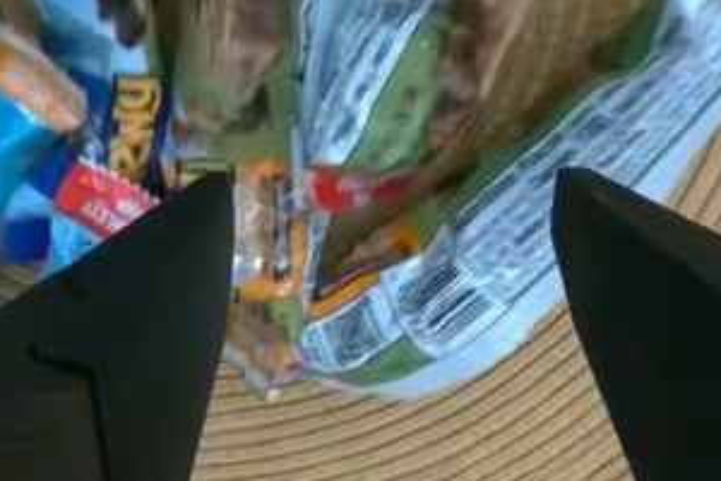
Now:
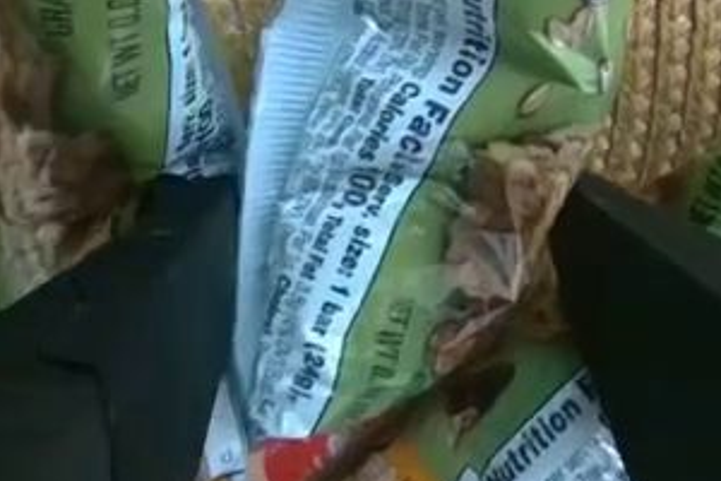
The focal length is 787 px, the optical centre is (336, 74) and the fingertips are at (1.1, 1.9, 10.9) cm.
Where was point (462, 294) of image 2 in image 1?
[448, 93]
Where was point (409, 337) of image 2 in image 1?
[413, 115]
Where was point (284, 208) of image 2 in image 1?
[340, 28]
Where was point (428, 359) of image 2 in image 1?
[425, 134]
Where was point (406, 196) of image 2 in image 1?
[418, 20]
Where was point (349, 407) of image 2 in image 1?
[370, 154]
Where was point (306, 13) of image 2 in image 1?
out of view
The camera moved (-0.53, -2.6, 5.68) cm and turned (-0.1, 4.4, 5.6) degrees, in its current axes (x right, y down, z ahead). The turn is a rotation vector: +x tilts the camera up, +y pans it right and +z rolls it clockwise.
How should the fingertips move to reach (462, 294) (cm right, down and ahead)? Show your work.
In image 1: (448, 93)
Lens distortion: small
Without the rotation = (448, 93) rotated by (0.1, -4.4, -5.6) degrees = (388, 83)
Shift in y = 83 - 294 = -211 px
Pixels from centre = 83 - 74 = 9 px
Depth = (focal length * move down - pixels from centre * move ahead) / shift = (787 * (-2.6) - 9 * 5.68) / (-211) = (-2046.2 - 51.12) / (-211) = -2097.32 / (-211) = 9.9 cm
Right of the camera = (x - centre x) * depth / focal length = (462 - 336) * 9.9 / 787 = 1.6 cm
Down from the camera = (y - centre y) * depth / focal length = (294 - 74) * 9.9 / 787 = 2.8 cm
From the fingertips = (right, down, depth) - fingertips = (1.6, 2.8, 9.9) - (1.1, 1.9, 10.9) = (0.5, 0.9, -1.0) cm
Would the fingertips close on that exact spot? yes
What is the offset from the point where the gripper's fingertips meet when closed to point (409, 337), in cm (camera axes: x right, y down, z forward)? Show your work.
In image 1: (413, 115)
Lens distortion: small
Without the rotation = (413, 115) rotated by (0.1, -4.4, -5.6) degrees = (356, 109)
Shift in y = 109 - 337 = -228 px
Pixels from centre = 109 - 74 = 35 px
Depth = (focal length * move down - pixels from centre * move ahead) / shift = (787 * (-2.6) - 35 * 5.68) / (-228) = (-2046.2 - 198.8) / (-228) = -2245 / (-228) = 9.8 cm
Right of the camera = (x - centre x) * depth / focal length = (409 - 336) * 9.8 / 787 = 0.9 cm
Down from the camera = (y - centre y) * depth / focal length = (337 - 74) * 9.8 / 787 = 3.3 cm
From the fingertips = (right, down, depth) - fingertips = (0.9, 3.3, 9.8) - (1.1, 1.9, 10.9) = (-0.2, 1.4, -1.1) cm
Would the fingertips close on that exact spot? maybe
